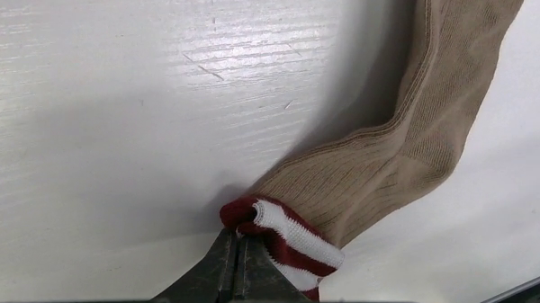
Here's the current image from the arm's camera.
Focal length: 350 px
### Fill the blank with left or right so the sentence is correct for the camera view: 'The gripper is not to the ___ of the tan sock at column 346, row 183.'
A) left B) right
B

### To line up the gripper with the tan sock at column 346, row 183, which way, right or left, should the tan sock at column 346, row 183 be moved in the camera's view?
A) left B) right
A

